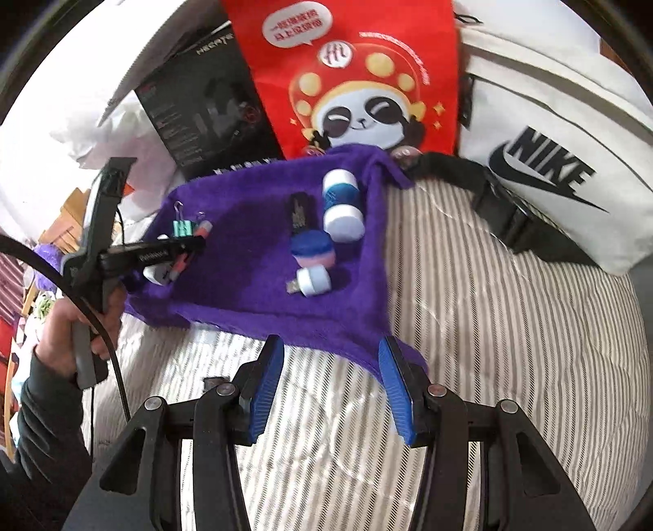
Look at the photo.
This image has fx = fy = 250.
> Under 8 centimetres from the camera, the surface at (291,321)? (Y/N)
N
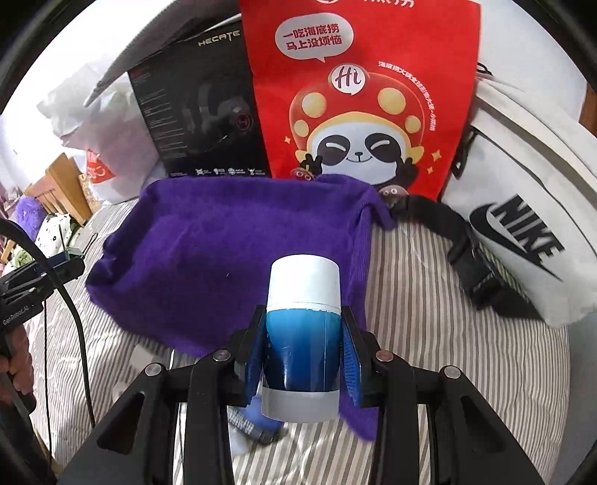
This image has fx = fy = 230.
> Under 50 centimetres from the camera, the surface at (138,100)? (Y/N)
Y
